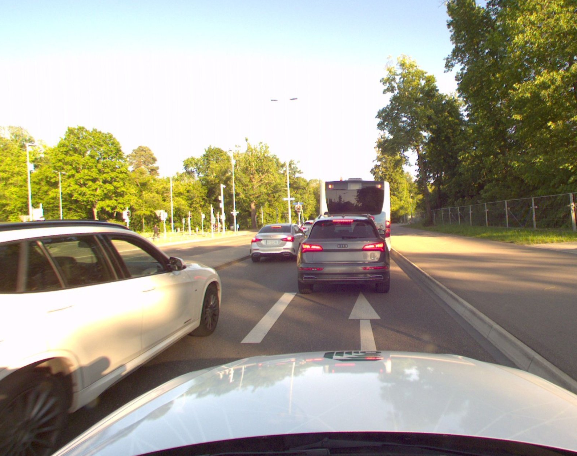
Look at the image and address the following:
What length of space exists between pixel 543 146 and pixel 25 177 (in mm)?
82504

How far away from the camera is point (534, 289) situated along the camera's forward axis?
5484 millimetres

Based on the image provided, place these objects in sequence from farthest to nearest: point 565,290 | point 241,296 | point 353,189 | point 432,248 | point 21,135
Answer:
point 21,135
point 432,248
point 353,189
point 241,296
point 565,290

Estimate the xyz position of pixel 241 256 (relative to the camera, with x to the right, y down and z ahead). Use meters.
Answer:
(-1.74, 1.12, 14.60)

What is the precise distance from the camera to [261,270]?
437 inches

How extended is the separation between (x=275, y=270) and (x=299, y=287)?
3793 millimetres

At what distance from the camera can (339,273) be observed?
21.5 feet

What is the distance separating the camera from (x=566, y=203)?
17293mm

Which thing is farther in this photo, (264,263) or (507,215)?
(507,215)

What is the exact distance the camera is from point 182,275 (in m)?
4.37

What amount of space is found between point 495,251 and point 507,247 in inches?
44.0

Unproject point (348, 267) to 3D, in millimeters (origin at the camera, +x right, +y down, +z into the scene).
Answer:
(1163, 723, 6508)

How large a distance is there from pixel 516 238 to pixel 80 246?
1632 cm

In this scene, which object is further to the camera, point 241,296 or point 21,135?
point 21,135

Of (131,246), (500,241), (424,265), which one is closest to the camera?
(131,246)

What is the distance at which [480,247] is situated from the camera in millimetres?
12594

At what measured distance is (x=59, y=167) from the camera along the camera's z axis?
76871mm

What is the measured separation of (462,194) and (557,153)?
67.0ft

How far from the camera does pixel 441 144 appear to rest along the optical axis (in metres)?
39.2

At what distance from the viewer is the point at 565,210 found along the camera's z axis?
15.9 m

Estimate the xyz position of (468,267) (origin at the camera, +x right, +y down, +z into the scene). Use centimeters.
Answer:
(465, 100, 844)

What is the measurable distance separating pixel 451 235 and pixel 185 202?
231ft

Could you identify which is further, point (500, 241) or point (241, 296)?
point (500, 241)
